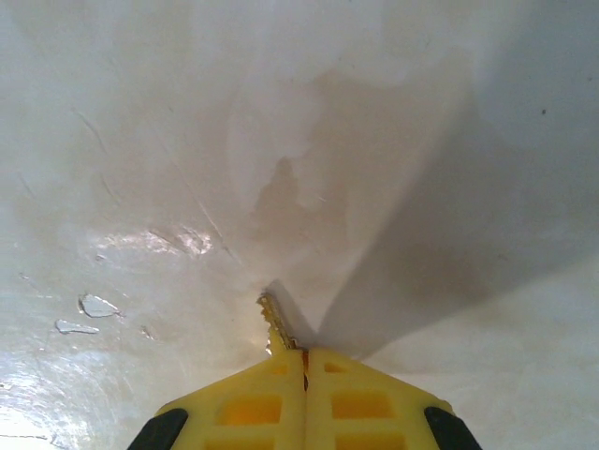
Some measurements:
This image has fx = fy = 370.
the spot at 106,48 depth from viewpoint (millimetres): 66
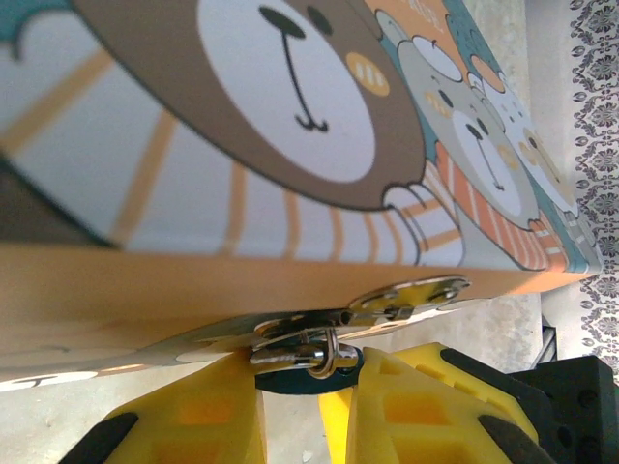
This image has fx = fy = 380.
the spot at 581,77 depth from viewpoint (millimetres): 507
